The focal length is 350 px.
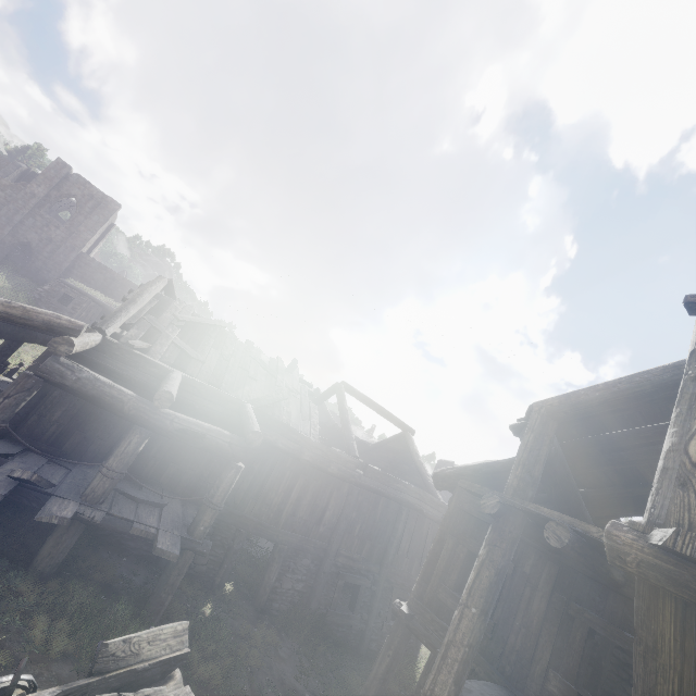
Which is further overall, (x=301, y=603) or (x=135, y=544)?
(x=301, y=603)

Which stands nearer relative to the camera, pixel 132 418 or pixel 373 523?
pixel 132 418

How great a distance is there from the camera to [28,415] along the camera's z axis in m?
8.43

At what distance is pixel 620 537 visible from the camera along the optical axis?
2.51 metres

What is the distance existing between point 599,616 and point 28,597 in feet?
31.6

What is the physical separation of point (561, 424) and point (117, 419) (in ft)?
33.9

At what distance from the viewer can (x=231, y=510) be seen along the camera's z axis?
1034 cm

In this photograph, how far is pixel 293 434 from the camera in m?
11.5

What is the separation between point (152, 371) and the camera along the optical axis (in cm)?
977

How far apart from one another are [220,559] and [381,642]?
22.4ft

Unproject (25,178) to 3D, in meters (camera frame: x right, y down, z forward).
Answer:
(-35.79, -18.77, 38.62)

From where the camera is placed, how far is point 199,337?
12.9 metres

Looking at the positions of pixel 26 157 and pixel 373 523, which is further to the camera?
pixel 26 157

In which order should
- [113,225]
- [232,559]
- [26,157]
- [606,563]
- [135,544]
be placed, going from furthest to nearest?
1. [26,157]
2. [113,225]
3. [232,559]
4. [135,544]
5. [606,563]

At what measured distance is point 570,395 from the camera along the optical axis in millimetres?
5602

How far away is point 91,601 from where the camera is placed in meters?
6.44

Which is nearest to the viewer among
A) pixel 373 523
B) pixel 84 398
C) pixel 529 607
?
pixel 529 607

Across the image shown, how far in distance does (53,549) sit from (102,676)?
12.3 ft

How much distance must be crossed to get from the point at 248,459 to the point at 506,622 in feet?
24.8

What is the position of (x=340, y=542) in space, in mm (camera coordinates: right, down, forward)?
(-242, 6646, 11914)

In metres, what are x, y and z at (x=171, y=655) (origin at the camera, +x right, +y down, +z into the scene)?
(-2.56, 4.45, 5.04)

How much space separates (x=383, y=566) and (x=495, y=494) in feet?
30.0

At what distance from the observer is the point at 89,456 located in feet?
29.3
